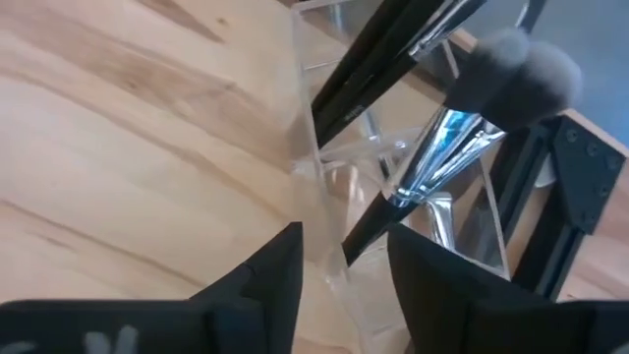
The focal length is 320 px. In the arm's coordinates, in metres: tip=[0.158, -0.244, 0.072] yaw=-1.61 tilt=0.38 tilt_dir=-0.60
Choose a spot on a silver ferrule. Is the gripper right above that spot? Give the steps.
Silver ferrule: pixel (450, 126)
Going straight down, the gripper lands at: (303, 203)
Error right in the picture ~ 0.041 m
Error up in the picture ~ 0.038 m
Picture right, in the arm's axes = (cos(yaw), sin(yaw)) = (cos(-1.61), sin(-1.61)) = (-0.039, -0.999)
Picture up, in the arm's axes = (-sin(yaw), cos(yaw)) = (0.999, -0.039)
Move = error right * picture right + error up * picture up = 0.041 * (-0.039, -0.999) + 0.038 * (0.999, -0.039) = (0.036, -0.042) m
New position = tip + move = (0.158, -0.244) + (0.036, -0.042) = (0.194, -0.286) m
Length of the move = sqrt(0.036**2 + (-0.042)**2) = 0.055 m
Lined up (within 0.02 m)? 0.055 >= 0.02, so no
